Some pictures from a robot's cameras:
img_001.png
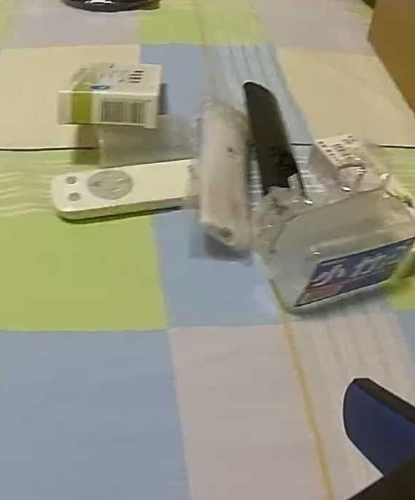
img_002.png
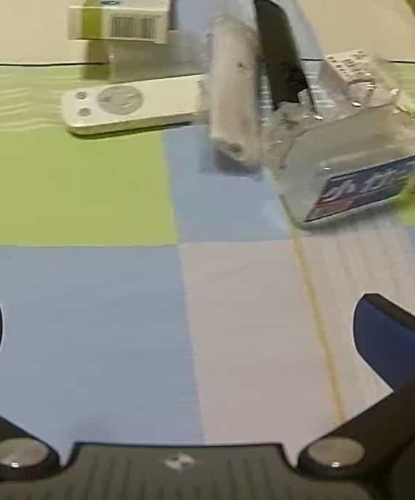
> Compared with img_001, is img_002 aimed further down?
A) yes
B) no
A)
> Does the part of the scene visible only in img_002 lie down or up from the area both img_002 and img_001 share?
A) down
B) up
A)
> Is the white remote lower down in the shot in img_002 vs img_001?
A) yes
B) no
B)
